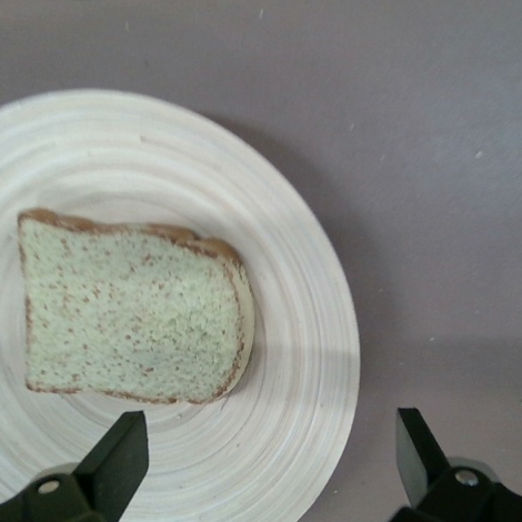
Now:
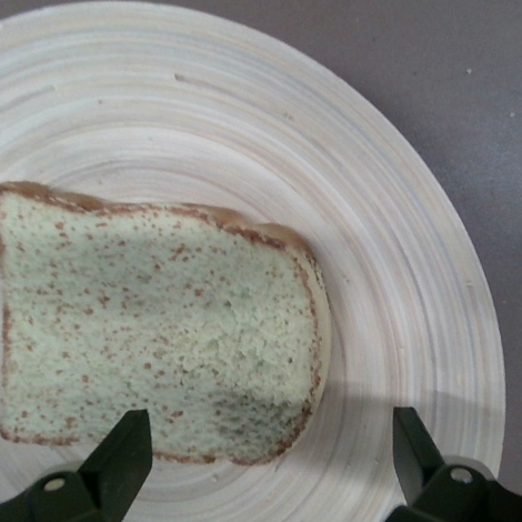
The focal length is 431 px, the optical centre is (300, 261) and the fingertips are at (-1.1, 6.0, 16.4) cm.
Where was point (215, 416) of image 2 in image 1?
[175, 371]
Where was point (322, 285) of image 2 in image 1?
[245, 281]
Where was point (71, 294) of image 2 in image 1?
[73, 288]
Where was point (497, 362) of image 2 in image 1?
[354, 331]
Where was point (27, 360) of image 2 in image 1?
[43, 334]
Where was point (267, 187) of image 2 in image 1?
[206, 212]
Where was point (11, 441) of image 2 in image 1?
[34, 391]
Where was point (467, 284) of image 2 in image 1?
[334, 282]
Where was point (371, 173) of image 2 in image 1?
[273, 206]
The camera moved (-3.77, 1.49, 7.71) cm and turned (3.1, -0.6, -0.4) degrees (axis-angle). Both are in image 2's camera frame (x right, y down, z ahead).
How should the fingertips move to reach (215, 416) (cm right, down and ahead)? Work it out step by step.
Same point in image 1: (175, 371)
Lens distortion: small
Without the rotation = (175, 371) rotated by (-3.1, 0.6, 0.4) degrees = (177, 395)
Parallax in x = 177 - 215 = -38 px
Pixels from centre = 177 - 300 = -123 px
Depth = (focal length * move right - pixels from centre * move ahead) / parallax = (431 * (-3.77) - (-123) * 7.71) / (-38) = (-1624.87 - (-948.33)) / (-38) = -676.54 / (-38) = 17.8 cm
Right of the camera = (x - centre x) * depth / focal length = (215 - 300) * 17.8 / 431 = -3.5 cm
Down from the camera = (y - centre y) * depth / focal length = (416 - 261) * 17.8 / 431 = 6.4 cm
From the fingertips = (right, down, depth) - fingertips = (-3.5, 6.4, 17.8) - (-1.1, 6.0, 16.4) = (-2.4, 0.4, 1.4) cm
Between the fingers? maybe
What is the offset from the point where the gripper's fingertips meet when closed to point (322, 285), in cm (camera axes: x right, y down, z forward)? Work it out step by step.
Same point in image 1: (245, 281)
Lens distortion: small
Without the rotation = (245, 281) rotated by (-3.1, 0.6, 0.4) degrees = (249, 304)
Parallax in x = 249 - 322 = -73 px
Pixels from centre = 249 - 300 = -51 px
Depth = (focal length * move right - pixels from centre * move ahead) / parallax = (431 * (-3.77) - (-51) * 7.71) / (-73) = (-1624.87 - (-393.21)) / (-73) = -1231.66 / (-73) = 16.9 cm
Right of the camera = (x - centre x) * depth / focal length = (322 - 300) * 16.9 / 431 = 0.9 cm
Down from the camera = (y - centre y) * depth / focal length = (285 - 261) * 16.9 / 431 = 0.9 cm
From the fingertips = (right, down, depth) - fingertips = (0.9, 0.9, 16.9) - (-1.1, 6.0, 16.4) = (2.0, -5.1, 0.5) cm
Between the fingers? no
